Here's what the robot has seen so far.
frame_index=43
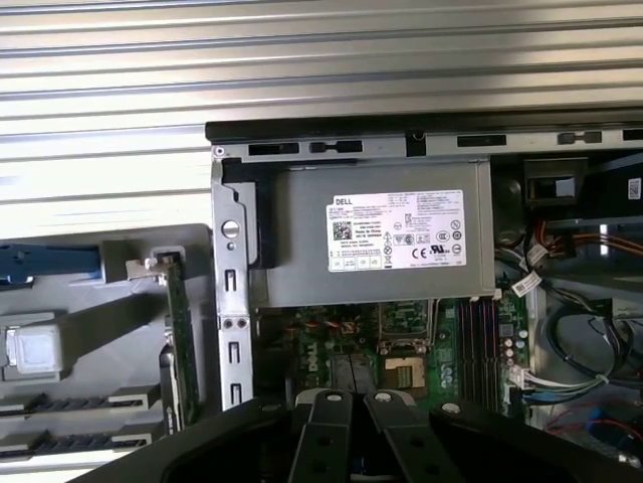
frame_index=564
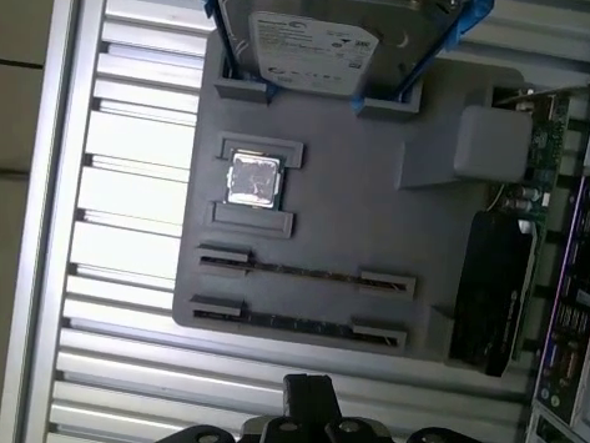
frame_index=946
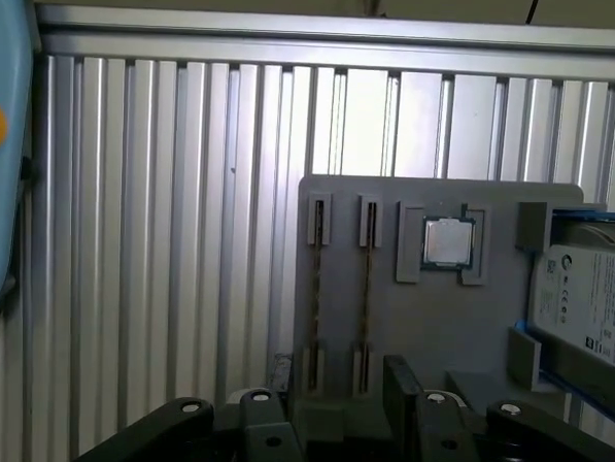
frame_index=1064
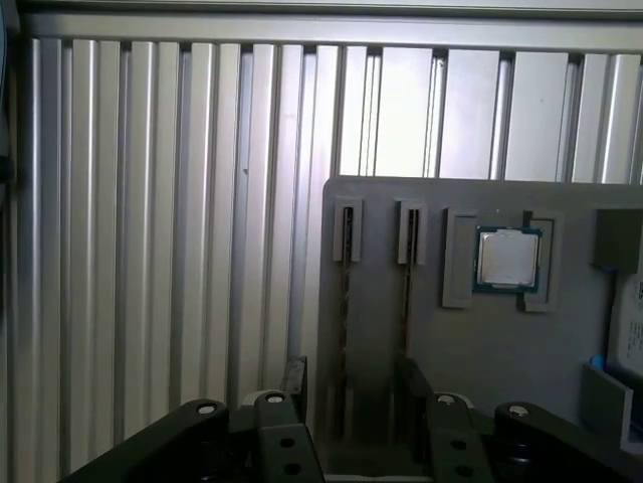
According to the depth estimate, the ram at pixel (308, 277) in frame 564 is 34 cm from the camera.
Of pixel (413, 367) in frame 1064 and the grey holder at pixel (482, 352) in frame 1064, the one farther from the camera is the grey holder at pixel (482, 352) in frame 1064.
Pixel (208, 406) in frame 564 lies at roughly 35 cm from the camera.
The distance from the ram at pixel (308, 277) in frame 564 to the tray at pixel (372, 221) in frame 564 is 6 cm.
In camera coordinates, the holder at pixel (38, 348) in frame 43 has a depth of 23 cm.
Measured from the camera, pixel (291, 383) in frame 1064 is 13 cm away.
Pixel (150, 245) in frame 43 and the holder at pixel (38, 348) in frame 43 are 15 cm apart.
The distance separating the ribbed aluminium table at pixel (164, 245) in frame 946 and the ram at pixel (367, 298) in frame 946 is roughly 16 cm.
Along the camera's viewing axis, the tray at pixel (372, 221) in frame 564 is 34 cm out.
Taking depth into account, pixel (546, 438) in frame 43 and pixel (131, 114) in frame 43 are 41 cm apart.
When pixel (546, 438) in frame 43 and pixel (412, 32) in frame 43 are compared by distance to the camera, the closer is pixel (546, 438) in frame 43.
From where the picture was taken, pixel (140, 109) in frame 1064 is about 25 cm away.
